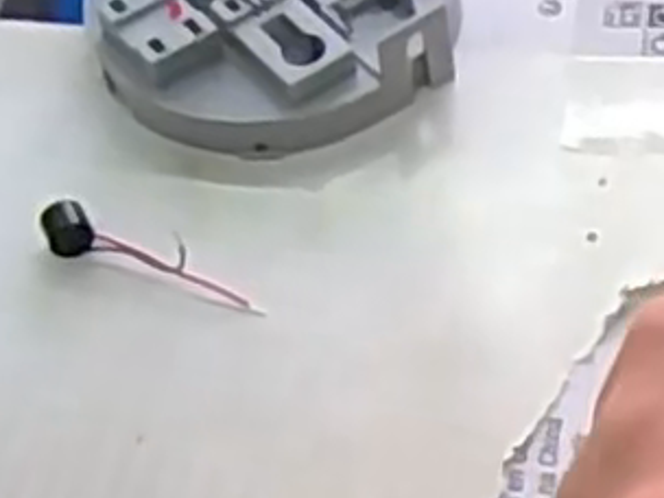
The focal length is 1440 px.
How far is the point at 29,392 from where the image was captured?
360 mm

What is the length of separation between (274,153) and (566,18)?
93mm

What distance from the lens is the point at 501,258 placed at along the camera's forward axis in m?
0.366

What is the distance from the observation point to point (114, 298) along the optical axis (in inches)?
14.66

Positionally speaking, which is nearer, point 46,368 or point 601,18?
point 46,368

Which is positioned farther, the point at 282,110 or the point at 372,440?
the point at 282,110

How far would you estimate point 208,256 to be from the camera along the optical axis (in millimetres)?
371

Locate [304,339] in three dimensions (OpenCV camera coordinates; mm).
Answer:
(-7, 22, 357)

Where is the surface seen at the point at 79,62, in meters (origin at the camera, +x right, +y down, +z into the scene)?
(-0.070, -0.053, 0.420)

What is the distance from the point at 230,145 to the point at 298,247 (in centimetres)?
3.9

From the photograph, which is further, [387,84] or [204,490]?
[387,84]

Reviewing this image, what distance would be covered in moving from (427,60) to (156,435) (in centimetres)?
12.5

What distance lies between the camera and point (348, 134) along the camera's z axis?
1.289 feet

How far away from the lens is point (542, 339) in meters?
0.348

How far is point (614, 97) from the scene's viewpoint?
0.387 meters

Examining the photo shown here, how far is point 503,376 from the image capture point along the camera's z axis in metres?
0.343

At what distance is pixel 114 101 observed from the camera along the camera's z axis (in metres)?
0.410

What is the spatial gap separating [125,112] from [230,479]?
11.9 cm

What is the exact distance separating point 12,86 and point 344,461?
158 mm

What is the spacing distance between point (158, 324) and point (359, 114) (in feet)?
0.253

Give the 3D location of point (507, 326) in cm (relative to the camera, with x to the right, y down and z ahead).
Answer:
(4.3, 1.9, 35.2)
